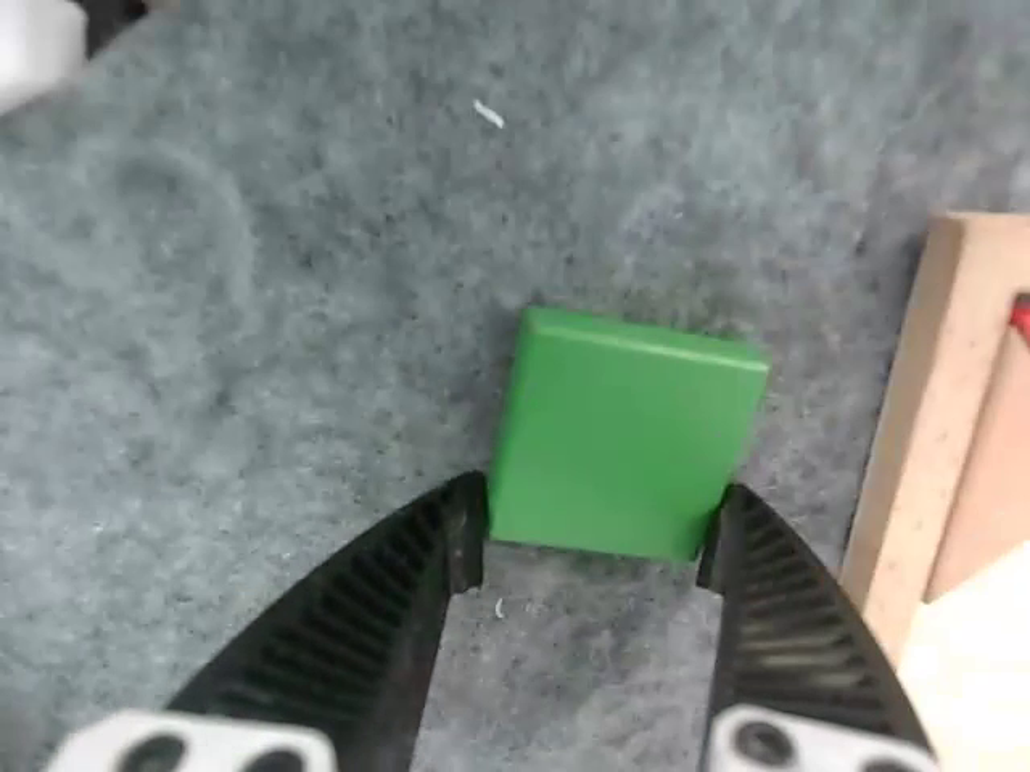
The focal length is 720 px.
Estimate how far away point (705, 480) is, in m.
0.11
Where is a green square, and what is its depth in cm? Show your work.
Pixel: (628, 417)
Edge pixels: (504, 419), (736, 463)
Apparent span = √((736 − 504)² + (463 − 419)²) = 236 px
Physical span ≈ 3.5 cm
Depth = focal length × physical span ÷ apparent span = 720 × 3.5 ÷ 236 = 10.7 cm
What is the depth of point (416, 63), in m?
0.10
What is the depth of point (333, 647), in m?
0.09
